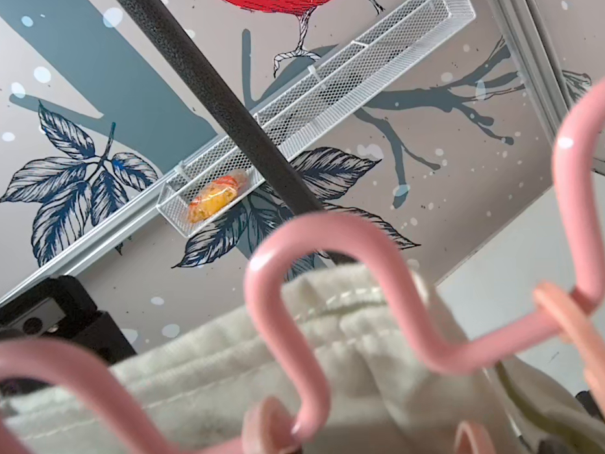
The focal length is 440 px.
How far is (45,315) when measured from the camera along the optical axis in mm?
198

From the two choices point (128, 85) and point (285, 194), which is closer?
point (285, 194)

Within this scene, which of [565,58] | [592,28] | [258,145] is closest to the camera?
[258,145]

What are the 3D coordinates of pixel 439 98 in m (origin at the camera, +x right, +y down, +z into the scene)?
(0.221, -0.193, 0.663)

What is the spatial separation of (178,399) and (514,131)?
73.0 cm

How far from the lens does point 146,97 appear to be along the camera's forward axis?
24.86 inches

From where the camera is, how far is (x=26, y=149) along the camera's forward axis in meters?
0.641

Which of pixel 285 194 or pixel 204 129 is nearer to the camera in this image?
pixel 285 194

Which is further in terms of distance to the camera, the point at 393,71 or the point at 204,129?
the point at 204,129

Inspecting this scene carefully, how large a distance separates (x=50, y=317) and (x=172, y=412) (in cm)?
10.9

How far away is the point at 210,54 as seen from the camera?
61.9 centimetres

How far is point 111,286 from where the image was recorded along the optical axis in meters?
0.715

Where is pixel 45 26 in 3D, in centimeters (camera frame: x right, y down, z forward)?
(-28.7, -22.1, 59.5)

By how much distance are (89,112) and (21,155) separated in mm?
94

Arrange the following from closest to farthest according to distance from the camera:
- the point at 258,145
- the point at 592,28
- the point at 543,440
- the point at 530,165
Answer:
the point at 543,440
the point at 258,145
the point at 592,28
the point at 530,165

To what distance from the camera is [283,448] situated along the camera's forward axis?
0.283 feet

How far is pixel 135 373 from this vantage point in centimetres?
11.0

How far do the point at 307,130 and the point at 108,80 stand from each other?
0.253 metres

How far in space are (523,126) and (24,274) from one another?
76.9cm

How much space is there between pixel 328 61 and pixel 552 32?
0.345m

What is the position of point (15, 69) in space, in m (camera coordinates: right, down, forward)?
(-0.322, -0.175, 0.608)

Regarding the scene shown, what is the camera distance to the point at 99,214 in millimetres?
677

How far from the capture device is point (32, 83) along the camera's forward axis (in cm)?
61.6
